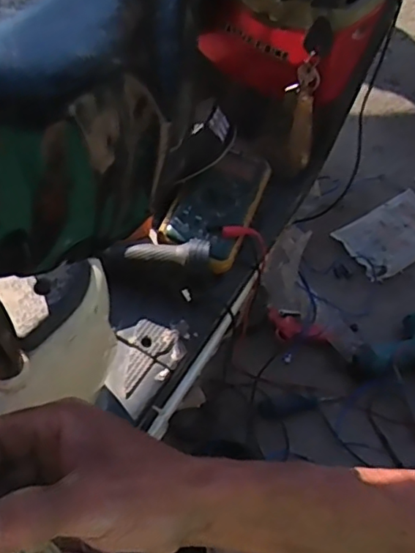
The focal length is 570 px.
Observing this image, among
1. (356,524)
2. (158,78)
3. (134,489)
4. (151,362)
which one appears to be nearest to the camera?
(158,78)

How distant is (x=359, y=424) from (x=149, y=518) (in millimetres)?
724

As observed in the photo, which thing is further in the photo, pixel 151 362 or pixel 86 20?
pixel 151 362

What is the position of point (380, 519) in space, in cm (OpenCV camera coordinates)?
(9.8, 13.8, 33.4)

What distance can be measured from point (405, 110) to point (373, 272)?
0.586 meters

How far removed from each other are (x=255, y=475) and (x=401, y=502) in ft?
0.293

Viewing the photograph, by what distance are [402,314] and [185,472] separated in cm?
88.5

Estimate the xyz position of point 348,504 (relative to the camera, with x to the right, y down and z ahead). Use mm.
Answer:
(80, 129, 332)

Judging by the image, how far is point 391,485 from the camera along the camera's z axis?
339mm

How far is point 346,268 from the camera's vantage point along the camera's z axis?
1.148m

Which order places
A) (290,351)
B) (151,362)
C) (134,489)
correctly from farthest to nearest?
1. (290,351)
2. (151,362)
3. (134,489)

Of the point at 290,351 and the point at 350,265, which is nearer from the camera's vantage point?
the point at 290,351

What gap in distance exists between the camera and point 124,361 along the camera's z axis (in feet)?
1.877

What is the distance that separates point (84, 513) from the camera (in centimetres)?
26.1

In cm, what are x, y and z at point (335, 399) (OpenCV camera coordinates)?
(20.9, 20.1, 95.3)

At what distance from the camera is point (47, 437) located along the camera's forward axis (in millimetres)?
294

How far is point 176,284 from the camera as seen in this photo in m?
0.642

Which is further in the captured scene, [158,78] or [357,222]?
[357,222]

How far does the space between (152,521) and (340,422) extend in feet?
2.318

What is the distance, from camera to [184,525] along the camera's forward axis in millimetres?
292

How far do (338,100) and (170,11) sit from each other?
20.55 inches

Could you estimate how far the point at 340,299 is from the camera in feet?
3.616

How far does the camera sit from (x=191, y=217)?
661mm
